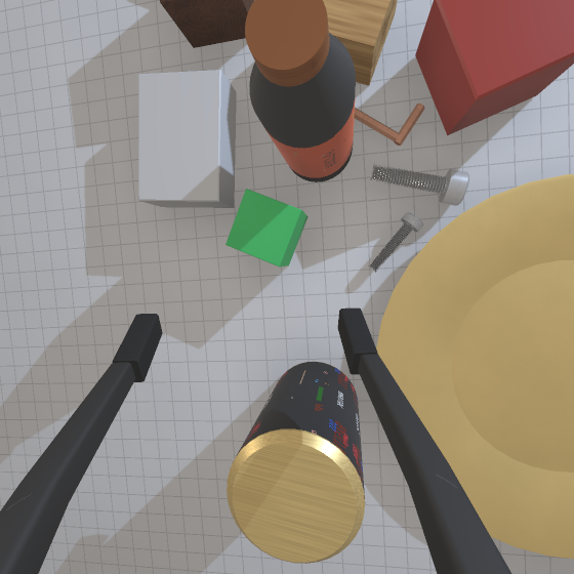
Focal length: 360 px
Which way, and how far, should the hand shift sideways to be centered on the bolt at (445, 186) in cm? Answer: Close to 12.8 cm to the right.
need to line the fingers up with the box at (187, 139), which way, left or right? Answer: Left, I think.
State the lateral offset of the surface at (503, 78) with respect to the gripper tips. Report lengths in cm. Answer: Looks like 13.7 cm to the right.
Which way is the hex key at (387, 130) from the gripper, left or right? Answer: Looks like right.
Along the direction of approach, how far does the hex key at (387, 130) lie ahead of the tips in cm? Answer: Around 13.8 cm forward.
Is the gripper more to the left than the can at (301, 468) is? Answer: Yes.
